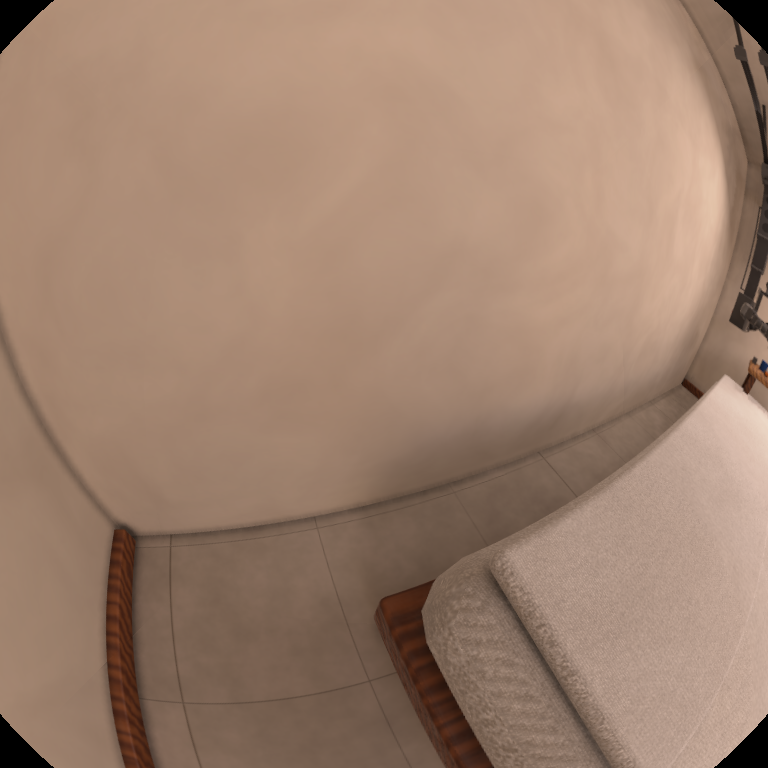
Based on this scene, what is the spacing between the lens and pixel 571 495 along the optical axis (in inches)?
45.34

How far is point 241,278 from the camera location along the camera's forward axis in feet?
1.626

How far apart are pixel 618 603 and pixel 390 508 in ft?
2.832

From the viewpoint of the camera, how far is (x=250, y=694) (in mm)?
454

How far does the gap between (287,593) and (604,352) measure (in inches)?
60.93

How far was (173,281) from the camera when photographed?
1.455 feet

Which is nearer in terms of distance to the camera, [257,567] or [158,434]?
[158,434]

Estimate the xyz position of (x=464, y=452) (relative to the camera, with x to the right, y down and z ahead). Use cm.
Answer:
(30.1, 25.6, 109.4)

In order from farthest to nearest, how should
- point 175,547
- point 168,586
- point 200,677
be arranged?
point 175,547 > point 168,586 > point 200,677

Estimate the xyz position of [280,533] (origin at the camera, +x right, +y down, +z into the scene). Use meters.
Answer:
(-0.355, 0.513, 0.920)

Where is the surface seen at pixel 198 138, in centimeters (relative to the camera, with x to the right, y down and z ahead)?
(-30.5, -40.3, 31.9)

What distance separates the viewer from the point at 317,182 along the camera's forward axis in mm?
445

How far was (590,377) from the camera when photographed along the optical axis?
3.878 ft

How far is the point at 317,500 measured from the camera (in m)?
0.950

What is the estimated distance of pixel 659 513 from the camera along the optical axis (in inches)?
16.36

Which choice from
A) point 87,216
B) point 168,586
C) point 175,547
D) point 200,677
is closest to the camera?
point 87,216

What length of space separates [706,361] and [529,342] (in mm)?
3377

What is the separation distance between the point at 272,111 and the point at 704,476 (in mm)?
1320

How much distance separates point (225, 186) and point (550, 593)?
809 mm

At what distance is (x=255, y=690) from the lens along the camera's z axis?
46.8 cm

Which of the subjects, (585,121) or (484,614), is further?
(585,121)

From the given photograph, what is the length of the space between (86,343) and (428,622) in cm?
85.6

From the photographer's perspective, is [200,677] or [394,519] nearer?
[200,677]
